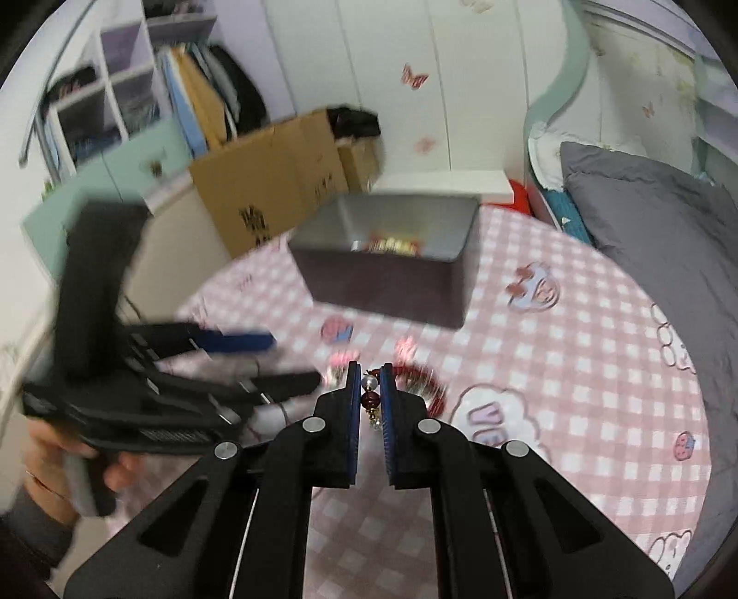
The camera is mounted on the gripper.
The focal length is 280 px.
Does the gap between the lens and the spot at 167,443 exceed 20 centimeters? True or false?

False.

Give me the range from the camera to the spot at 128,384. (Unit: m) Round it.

Its depth is about 0.08 meters.

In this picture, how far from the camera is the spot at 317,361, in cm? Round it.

Its depth is about 21 centimeters.

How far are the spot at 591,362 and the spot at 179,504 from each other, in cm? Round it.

approx 23 centimeters

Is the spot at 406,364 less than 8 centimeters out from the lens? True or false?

False.

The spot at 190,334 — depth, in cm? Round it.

Depth: 17 centimeters.

